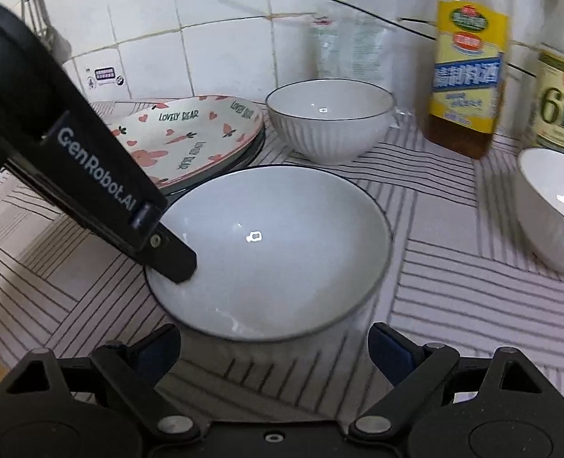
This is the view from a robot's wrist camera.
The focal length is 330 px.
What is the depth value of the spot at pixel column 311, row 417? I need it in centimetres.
15 cm
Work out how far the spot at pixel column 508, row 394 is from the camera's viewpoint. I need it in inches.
2 in
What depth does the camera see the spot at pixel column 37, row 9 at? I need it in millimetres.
462 mm
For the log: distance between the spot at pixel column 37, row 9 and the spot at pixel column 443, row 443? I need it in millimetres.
870 mm
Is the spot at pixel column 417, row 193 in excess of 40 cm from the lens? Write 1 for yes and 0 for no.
0
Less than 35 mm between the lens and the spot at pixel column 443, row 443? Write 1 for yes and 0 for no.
0
